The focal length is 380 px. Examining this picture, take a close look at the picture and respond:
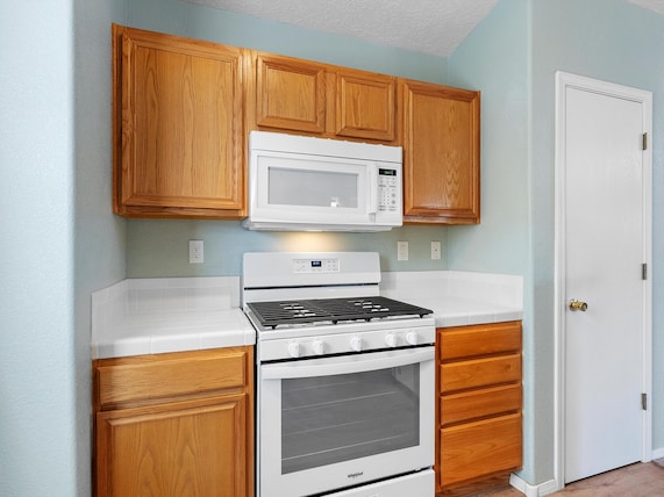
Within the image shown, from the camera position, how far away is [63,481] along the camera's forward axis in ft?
3.83

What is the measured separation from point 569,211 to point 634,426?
1.33 metres

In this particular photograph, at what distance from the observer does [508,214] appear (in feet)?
6.75

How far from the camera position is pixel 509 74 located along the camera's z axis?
6.72ft

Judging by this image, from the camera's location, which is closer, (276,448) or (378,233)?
(276,448)

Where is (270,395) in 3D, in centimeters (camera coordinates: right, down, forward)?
(-24, 58, 150)

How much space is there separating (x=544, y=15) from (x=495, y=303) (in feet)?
5.10

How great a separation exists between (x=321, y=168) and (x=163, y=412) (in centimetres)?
125

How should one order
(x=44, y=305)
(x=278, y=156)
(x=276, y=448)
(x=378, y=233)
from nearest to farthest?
(x=44, y=305), (x=276, y=448), (x=278, y=156), (x=378, y=233)

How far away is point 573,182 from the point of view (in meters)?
2.01

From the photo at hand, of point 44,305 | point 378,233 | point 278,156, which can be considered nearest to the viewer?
point 44,305

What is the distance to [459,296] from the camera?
2.42 m

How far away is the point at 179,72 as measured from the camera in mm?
1736

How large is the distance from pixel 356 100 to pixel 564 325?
163 centimetres

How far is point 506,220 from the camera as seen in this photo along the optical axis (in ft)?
6.80

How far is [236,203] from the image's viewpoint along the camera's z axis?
1.82m

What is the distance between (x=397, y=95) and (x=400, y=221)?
702 mm

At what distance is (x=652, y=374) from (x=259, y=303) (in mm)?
2346

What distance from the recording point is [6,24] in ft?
3.69

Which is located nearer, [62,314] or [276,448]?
[62,314]

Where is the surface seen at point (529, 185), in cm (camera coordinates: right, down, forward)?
(102, -33, 192)

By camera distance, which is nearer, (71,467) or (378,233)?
(71,467)

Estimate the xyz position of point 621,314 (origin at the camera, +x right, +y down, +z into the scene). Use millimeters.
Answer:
(1661, 376, 2119)
